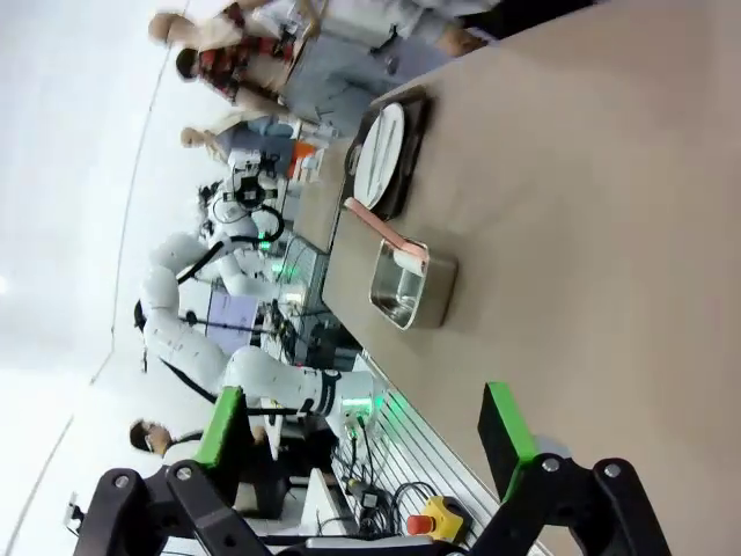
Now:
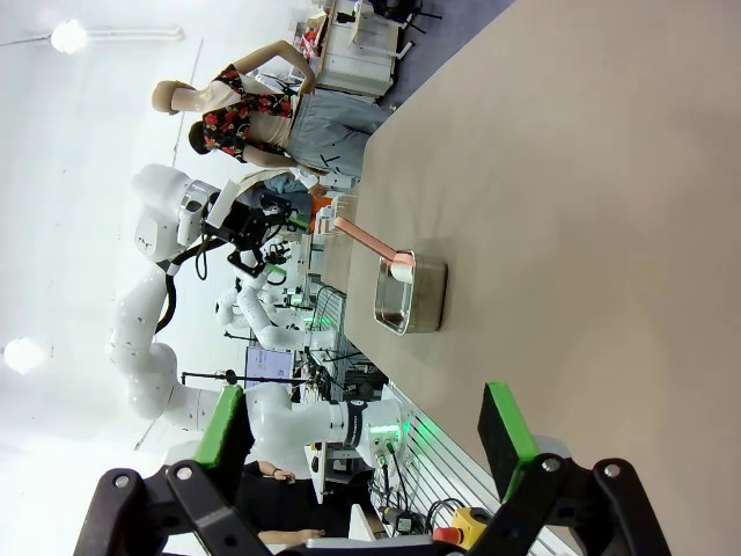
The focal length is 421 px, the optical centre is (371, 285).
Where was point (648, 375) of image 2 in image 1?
[664, 433]
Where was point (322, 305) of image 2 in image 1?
[294, 256]
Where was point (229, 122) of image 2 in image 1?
[226, 62]
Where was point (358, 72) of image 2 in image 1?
[359, 19]
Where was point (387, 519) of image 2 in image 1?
[350, 491]
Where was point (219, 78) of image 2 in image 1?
[220, 16]
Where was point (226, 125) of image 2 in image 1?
[222, 66]
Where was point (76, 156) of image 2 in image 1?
[58, 79]
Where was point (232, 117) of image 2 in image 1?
[229, 58]
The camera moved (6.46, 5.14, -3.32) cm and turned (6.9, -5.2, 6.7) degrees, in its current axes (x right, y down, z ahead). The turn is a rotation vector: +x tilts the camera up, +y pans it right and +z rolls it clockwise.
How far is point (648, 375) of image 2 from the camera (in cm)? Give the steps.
In image 1: (664, 433)
Lens distortion: too large to triangulate
Estimated depth ≈ 25.7 cm
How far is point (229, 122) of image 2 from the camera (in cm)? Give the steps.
In image 1: (226, 62)
Lens distortion: too large to triangulate
Estimated depth ≈ 144.8 cm
